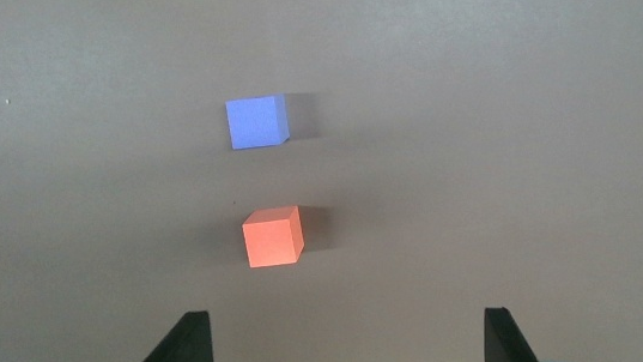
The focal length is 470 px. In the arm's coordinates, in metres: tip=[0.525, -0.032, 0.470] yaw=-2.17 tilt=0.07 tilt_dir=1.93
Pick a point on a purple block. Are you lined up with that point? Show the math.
Purple block: at (256, 121)
Going straight down, the gripper lands at: (381, 132)
Error right in the picture ≈ -0.150 m
Error up in the picture ≈ 0.022 m
Picture right, in the arm's axes = (cos(yaw), sin(yaw)) = (cos(-2.17), sin(-2.17)) = (-0.564, -0.826)
Picture up, in the arm's axes = (-sin(yaw), cos(yaw)) = (0.826, -0.564)
Move = error right × picture right + error up × picture up = -0.150 × (-0.564, -0.826) + 0.022 × (0.826, -0.564) = (0.103, 0.111) m
Target = tip + move = (0.525, -0.032) + (0.103, 0.111) = (0.628, 0.079) m
Distance to move = √(0.103² + 0.111²) = 0.151 m
Lined up (within 0.02 m)? 0.151 ≥ 0.02, so no
